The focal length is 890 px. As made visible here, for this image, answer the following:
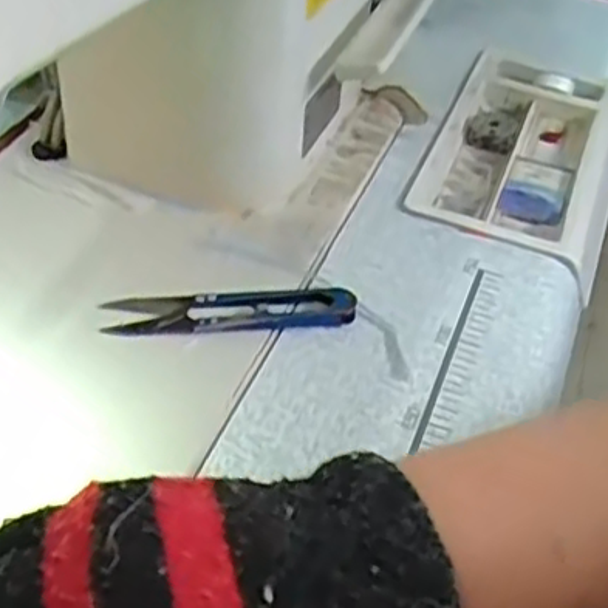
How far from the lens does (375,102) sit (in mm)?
516

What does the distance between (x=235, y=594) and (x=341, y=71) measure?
0.262 m

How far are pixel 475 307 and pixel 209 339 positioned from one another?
0.122 m

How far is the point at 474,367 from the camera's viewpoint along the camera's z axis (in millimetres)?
370

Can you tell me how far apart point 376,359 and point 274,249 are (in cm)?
7.7

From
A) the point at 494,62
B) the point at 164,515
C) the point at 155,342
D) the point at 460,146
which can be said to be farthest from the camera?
the point at 494,62

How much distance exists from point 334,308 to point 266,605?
0.177 metres

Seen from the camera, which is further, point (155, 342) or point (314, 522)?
point (155, 342)

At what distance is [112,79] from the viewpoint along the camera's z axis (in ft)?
1.301

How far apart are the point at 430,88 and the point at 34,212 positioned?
9.55 inches

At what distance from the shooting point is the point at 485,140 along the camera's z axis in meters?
0.507

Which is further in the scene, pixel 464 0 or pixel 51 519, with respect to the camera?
pixel 464 0

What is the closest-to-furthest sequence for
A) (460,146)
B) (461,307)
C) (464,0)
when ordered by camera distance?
(461,307) → (460,146) → (464,0)

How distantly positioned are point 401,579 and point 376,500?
0.023 metres

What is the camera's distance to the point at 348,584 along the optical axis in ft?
0.740

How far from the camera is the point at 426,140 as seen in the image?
0.491 metres

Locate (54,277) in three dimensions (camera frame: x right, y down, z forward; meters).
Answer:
(-0.108, -0.011, 0.384)

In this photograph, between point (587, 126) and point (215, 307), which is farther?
point (587, 126)

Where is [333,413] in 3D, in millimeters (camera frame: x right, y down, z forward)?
(11, 43, 343)

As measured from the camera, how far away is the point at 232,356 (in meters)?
0.357

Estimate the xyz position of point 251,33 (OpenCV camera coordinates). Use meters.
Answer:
(-0.022, -0.110, 0.367)

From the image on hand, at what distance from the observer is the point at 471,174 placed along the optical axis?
49.3 centimetres

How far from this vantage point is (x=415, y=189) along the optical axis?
453 mm
